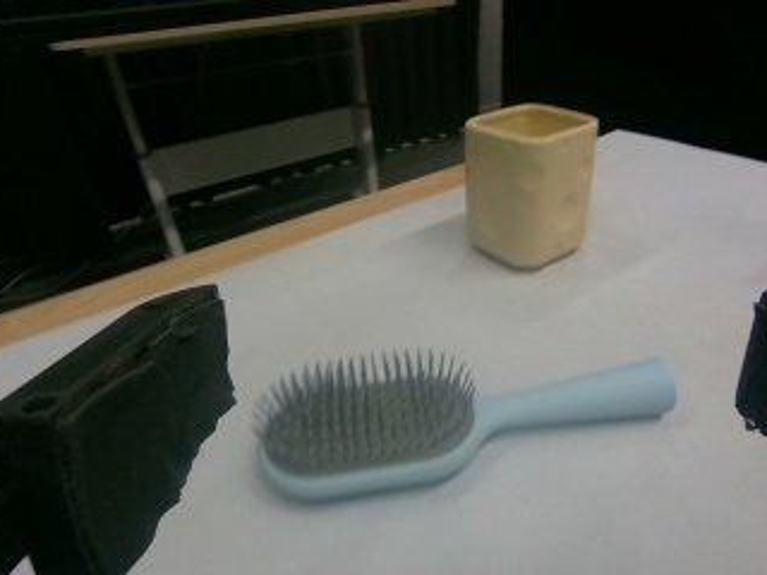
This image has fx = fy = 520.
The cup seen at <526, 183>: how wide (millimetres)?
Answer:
100 mm
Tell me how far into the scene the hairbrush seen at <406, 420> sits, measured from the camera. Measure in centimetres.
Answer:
26.4 cm
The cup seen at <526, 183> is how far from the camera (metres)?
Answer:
0.384 m
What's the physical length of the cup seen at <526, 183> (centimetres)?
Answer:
14.3 cm
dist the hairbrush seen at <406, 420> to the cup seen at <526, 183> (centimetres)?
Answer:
20.5 cm
